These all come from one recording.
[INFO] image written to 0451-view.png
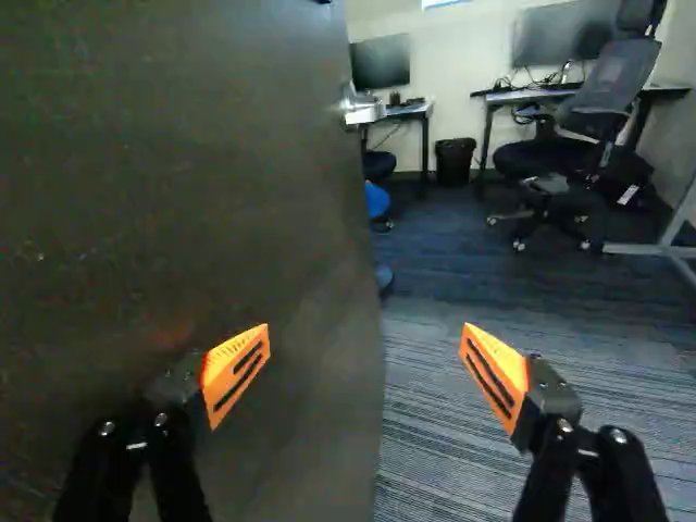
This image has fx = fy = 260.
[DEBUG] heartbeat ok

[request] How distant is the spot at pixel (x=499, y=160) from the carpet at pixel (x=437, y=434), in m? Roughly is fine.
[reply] 1.6 metres
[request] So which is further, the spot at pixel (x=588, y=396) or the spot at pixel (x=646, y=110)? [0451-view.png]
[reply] The spot at pixel (x=646, y=110)
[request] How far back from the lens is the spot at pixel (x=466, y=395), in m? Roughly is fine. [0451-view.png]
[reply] 1.0 metres
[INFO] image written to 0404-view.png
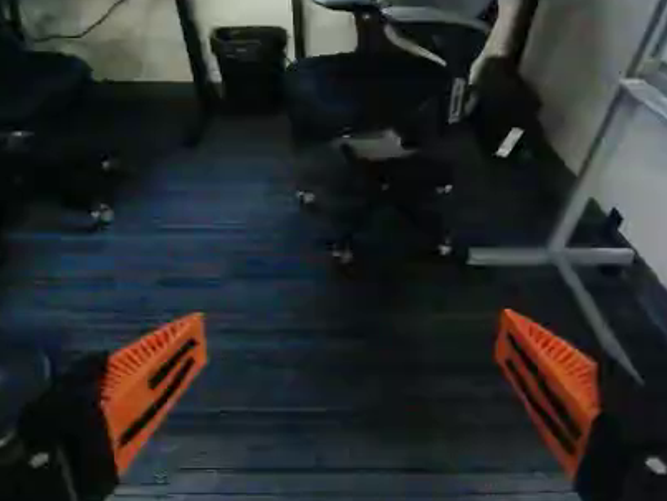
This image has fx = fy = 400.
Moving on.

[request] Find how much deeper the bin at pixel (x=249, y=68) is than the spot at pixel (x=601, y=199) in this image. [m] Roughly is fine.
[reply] 0.5 metres
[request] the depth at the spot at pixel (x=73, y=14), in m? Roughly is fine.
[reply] 2.0 metres
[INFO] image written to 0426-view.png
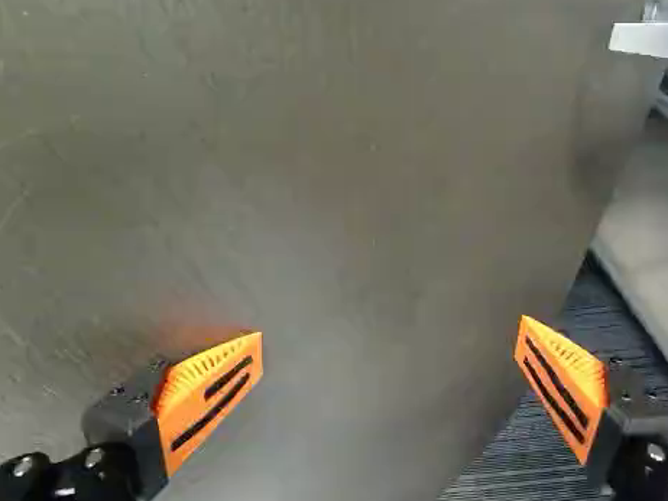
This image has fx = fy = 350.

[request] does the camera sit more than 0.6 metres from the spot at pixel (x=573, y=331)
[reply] Yep
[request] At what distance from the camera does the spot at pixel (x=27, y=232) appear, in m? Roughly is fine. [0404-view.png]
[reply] 1.5 metres
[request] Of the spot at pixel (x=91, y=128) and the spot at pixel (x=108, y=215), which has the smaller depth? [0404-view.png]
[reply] The spot at pixel (x=108, y=215)
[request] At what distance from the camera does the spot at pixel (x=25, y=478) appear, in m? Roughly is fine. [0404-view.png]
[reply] 0.1 metres
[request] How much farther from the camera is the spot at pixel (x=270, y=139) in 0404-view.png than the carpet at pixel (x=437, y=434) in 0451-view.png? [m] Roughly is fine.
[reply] 1.1 metres
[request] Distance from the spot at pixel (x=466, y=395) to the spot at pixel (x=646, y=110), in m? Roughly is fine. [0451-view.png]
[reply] 2.6 metres
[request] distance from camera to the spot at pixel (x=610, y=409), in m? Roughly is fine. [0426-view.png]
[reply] 0.1 metres
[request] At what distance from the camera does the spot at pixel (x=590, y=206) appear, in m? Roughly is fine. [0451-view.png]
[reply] 2.0 metres
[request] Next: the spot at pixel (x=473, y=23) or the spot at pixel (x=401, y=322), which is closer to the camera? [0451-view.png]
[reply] The spot at pixel (x=401, y=322)
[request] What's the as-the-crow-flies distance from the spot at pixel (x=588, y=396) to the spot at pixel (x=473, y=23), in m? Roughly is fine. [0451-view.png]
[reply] 2.7 metres
